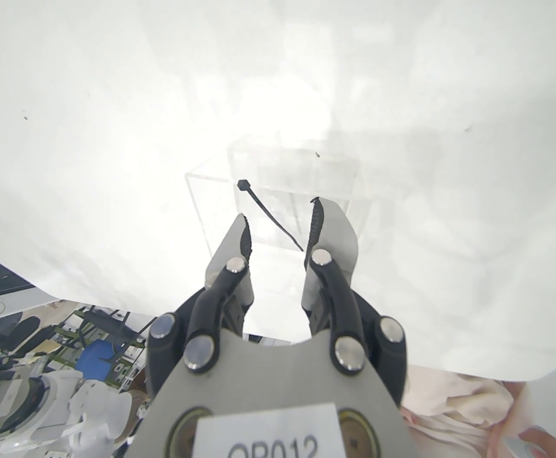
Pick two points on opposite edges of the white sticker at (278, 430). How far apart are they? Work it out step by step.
Physical size ≈ 4.0 cm
Opposite edges: (196, 430), (340, 430)
Size in the image = 340 - 196 = 144 px
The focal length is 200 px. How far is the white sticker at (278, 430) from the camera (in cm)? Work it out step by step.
Depth = focal length * physical size / size in the image = 200 * 4.0 / 144 = 5.6 cm
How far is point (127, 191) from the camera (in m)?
0.187
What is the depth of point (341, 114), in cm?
10.4
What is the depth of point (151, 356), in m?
0.065
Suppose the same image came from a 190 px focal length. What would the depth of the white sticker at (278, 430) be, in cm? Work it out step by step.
Depth = focal length * physical size / size in the image = 190 * 4.0 / 144 = 5.3 cm
